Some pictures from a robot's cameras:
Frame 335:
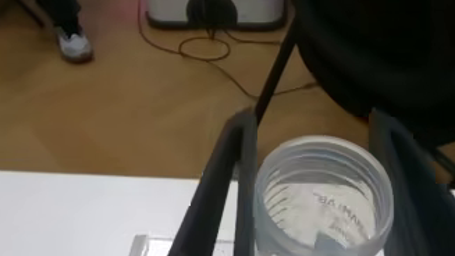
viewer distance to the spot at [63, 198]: 0.32 m
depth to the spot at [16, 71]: 1.73 m
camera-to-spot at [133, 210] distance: 0.31 m
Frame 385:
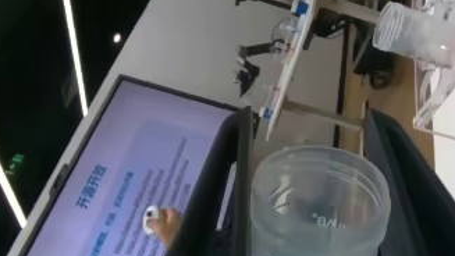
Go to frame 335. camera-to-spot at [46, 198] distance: 0.33 m
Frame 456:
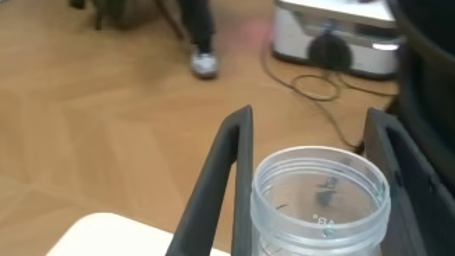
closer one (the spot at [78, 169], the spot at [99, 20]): the spot at [78, 169]
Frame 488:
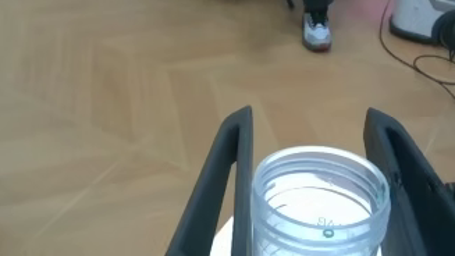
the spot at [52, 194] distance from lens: 1.32 m
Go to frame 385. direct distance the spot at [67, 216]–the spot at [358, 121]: 2.08 m
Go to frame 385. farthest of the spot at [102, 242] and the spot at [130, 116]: the spot at [130, 116]
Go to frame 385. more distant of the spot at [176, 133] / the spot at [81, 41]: the spot at [81, 41]
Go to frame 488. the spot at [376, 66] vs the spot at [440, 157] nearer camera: the spot at [440, 157]
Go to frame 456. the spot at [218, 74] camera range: 1.95 m
